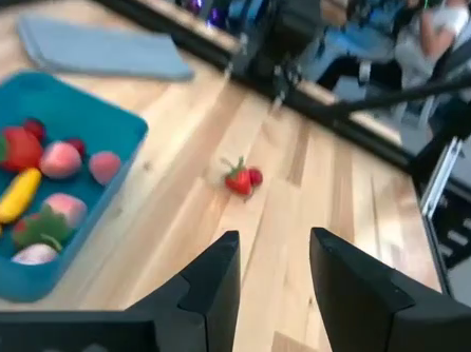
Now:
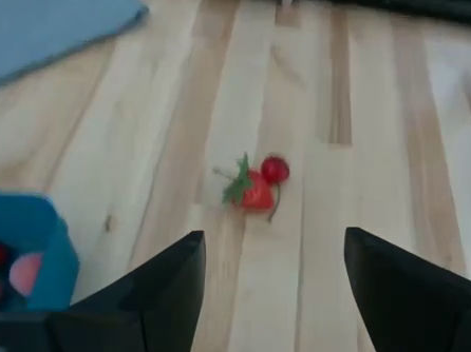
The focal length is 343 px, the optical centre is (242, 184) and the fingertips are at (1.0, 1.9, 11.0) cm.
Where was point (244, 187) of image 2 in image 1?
[237, 174]
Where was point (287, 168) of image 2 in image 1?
[262, 178]
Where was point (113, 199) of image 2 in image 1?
[152, 155]
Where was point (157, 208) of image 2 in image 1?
[178, 170]
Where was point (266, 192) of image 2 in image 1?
[247, 184]
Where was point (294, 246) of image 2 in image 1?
[256, 218]
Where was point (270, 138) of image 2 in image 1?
[254, 163]
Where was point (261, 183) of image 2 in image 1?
[246, 177]
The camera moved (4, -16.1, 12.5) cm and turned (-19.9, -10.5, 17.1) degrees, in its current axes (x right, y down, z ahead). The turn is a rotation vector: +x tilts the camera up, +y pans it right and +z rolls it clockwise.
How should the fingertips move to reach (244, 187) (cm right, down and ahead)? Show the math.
Same point in image 1: (237, 174)
Lens distortion: small
With the camera's turn undone = (237, 174) rotated by (19.9, 10.5, -17.1) degrees = (280, 41)
Disparity in y = 41 - 187 = -146 px
Pixels from centre = 41 - 184 = -143 px
Depth = (focal length × move down - pixels from centre × move ahead) / disparity = (343 × (-16.1) - (-143) × 12.5) / (-146) = (-5522.3 - (-1787.5)) / (-146) = -3734.8 / (-146) = 25.6 cm
Right of the camera = (x - centre x) × depth / focal length = (244 - 242) × 25.6 / 343 = 0.1 cm
Down from the camera = (y - centre y) × depth / focal length = (187 - 184) × 25.6 / 343 = 0.2 cm
Offset = (right, down, depth) - fingertips = (0.1, 0.2, 25.6) - (1.0, 1.9, 11.0) = (-0.9, -1.7, 14.6) cm
Between the fingers? no
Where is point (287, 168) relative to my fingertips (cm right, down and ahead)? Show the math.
Same point in image 1: (262, 178)
Lens distortion: small
With the camera's turn undone = (262, 178) rotated by (19.9, 10.5, -17.1) degrees = (308, 36)
Disparity in y = 36 - 168 = -132 px
Pixels from centre = 36 - 184 = -148 px
Depth = (focal length × move down - pixels from centre × move ahead) / disparity = (343 × (-16.1) - (-148) × 12.5) / (-132) = (-5522.3 - (-1850)) / (-132) = -3672.3 / (-132) = 27.8 cm
Right of the camera = (x - centre x) × depth / focal length = (287 - 242) × 27.8 / 343 = 3.6 cm
Down from the camera = (y - centre y) × depth / focal length = (168 - 184) × 27.8 / 343 = -1.3 cm
Offset = (right, down, depth) - fingertips = (3.6, -1.3, 27.8) - (1.0, 1.9, 11.0) = (2.6, -3.2, 16.8) cm
Between the fingers? no
